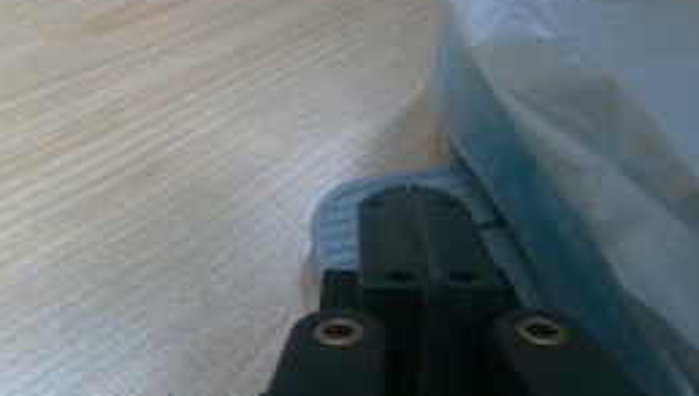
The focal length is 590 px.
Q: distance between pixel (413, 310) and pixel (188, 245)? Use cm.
Approximately 6.5 cm
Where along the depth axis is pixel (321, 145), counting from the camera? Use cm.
Approximately 14.7 cm
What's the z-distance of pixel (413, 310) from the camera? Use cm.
Approximately 7.9 cm
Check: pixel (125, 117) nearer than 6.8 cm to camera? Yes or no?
No
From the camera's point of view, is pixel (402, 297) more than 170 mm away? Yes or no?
No
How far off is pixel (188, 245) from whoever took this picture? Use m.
Approximately 0.126 m
